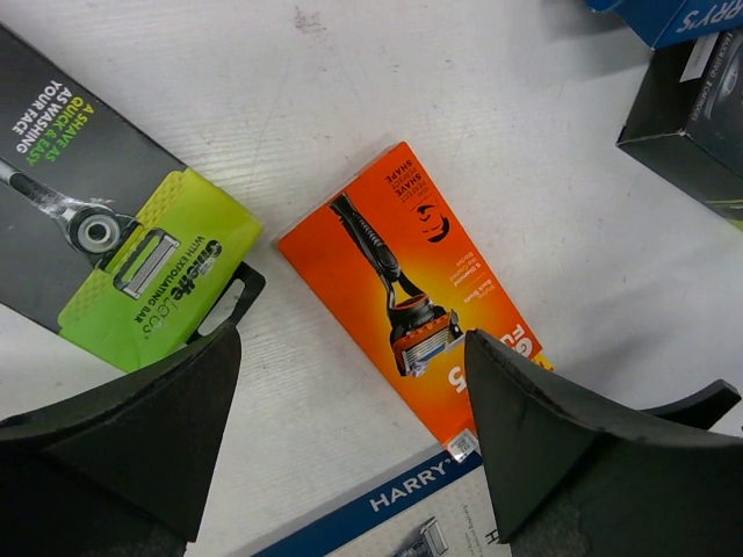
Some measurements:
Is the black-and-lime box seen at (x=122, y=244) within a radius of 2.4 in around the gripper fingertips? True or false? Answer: false
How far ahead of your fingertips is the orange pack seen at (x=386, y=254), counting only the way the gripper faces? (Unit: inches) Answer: 4
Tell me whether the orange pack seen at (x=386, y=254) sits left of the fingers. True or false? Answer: false
